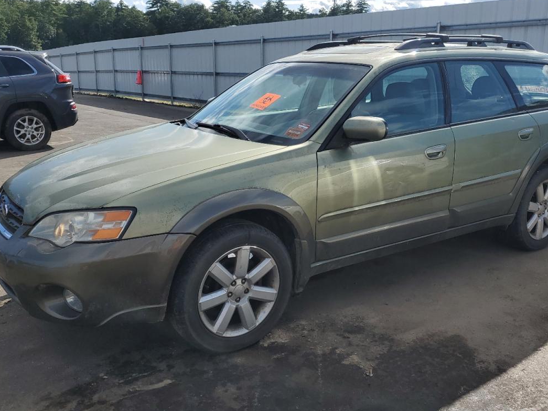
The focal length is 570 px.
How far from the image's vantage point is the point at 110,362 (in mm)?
3226

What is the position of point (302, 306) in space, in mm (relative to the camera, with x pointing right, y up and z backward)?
(197, -698, -3943)

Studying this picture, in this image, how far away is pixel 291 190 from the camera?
10.9 feet

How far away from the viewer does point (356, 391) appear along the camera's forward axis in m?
2.91

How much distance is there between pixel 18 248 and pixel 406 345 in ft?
7.33

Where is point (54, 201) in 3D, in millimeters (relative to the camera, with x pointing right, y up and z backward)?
(-1160, 20, -3062)

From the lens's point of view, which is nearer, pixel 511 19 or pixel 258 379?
pixel 258 379

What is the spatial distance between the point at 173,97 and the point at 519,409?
19855 millimetres

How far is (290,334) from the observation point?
3530 millimetres

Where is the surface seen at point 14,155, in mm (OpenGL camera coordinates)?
(-4419, 844, -9914)

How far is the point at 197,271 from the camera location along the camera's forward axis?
303cm

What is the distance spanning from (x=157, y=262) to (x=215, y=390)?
0.72 meters

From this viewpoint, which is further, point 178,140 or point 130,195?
point 178,140

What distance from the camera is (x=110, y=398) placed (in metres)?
2.88

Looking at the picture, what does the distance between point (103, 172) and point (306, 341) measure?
1.55 m

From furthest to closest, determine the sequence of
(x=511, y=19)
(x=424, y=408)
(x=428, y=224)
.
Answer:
(x=511, y=19)
(x=428, y=224)
(x=424, y=408)

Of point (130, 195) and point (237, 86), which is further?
point (237, 86)

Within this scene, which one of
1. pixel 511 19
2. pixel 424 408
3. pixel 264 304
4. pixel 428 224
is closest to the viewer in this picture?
pixel 424 408

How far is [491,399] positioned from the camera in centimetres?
283

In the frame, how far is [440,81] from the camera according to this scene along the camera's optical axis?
4.13 m

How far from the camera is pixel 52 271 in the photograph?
2835mm

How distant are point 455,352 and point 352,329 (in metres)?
0.64

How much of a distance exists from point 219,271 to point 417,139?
1674 millimetres
